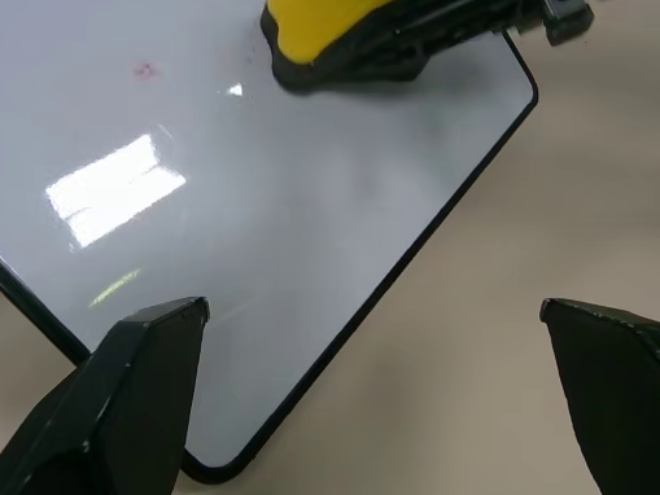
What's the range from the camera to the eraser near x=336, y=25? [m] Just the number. 0.185
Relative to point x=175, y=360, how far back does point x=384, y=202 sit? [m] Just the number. 0.119
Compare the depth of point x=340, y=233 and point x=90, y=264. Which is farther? point x=340, y=233
